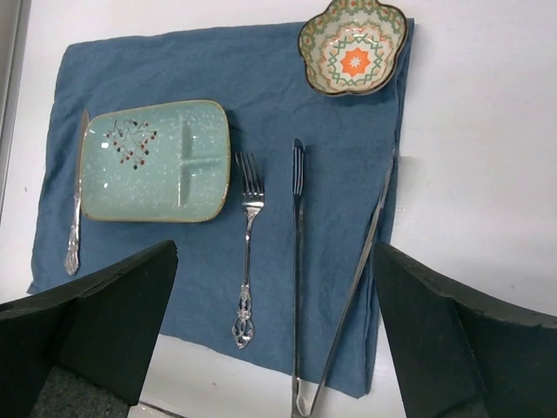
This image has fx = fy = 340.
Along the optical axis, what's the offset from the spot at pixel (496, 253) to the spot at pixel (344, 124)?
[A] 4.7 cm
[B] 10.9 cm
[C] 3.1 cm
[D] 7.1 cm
[A] 4.7 cm
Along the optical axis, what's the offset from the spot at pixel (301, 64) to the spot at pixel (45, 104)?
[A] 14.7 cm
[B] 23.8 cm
[A] 14.7 cm
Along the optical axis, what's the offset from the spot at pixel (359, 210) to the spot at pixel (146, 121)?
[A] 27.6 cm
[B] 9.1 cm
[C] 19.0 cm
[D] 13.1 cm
[B] 9.1 cm
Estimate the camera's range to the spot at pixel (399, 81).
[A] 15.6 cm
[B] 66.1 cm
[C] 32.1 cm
[C] 32.1 cm
